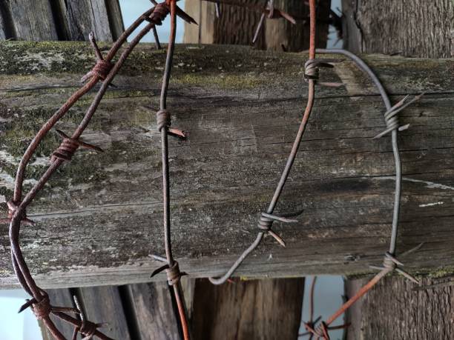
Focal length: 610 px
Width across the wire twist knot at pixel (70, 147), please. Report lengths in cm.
1.6
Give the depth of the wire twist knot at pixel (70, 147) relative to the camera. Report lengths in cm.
34.3
